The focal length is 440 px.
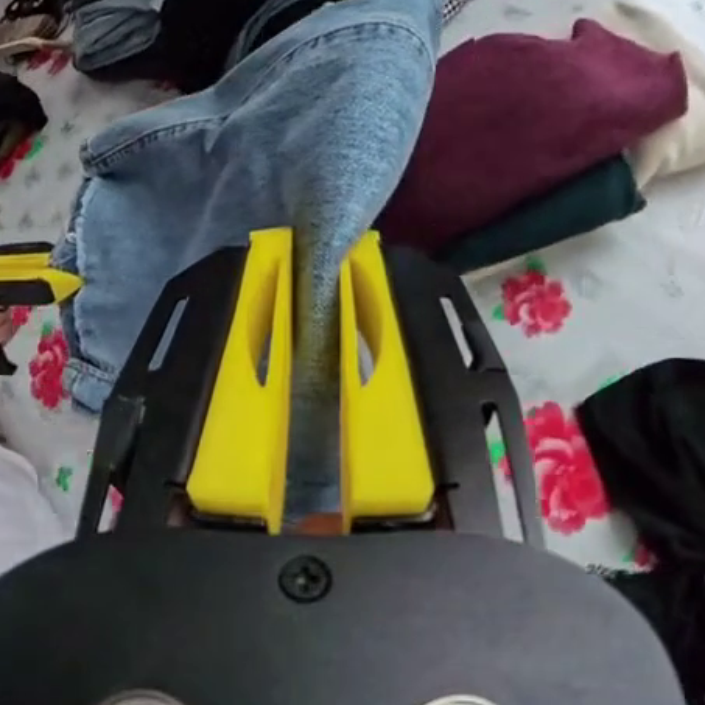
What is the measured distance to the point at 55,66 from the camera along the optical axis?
3.054 feet

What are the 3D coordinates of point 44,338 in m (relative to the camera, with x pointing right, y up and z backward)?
(-0.606, -0.001, -0.737)

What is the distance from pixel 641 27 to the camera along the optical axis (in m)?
0.500

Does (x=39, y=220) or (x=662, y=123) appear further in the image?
(x=39, y=220)

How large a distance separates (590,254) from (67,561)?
0.634 metres

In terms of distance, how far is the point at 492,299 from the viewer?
22.42 inches

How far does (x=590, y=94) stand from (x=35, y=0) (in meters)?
1.786

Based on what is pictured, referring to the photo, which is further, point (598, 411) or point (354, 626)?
point (598, 411)

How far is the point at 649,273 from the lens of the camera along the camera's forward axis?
1.719 feet

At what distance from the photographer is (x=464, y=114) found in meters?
0.447

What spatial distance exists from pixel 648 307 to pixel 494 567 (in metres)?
0.603

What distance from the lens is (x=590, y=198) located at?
17.95 inches

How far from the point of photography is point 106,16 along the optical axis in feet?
2.079

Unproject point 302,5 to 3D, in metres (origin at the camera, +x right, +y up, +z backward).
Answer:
(-0.055, 0.458, -0.457)

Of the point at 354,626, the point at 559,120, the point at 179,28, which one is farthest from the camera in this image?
the point at 179,28

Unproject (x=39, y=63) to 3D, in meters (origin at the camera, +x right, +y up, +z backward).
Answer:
(-1.022, 0.899, -0.963)

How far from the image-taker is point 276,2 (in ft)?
1.486

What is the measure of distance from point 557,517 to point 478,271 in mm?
334

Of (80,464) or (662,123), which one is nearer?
(662,123)

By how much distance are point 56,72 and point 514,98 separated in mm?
1301

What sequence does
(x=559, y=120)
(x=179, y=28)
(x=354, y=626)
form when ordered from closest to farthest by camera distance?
(x=354, y=626), (x=559, y=120), (x=179, y=28)

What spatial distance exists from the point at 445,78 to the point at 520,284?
285mm

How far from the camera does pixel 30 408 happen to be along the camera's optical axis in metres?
0.713
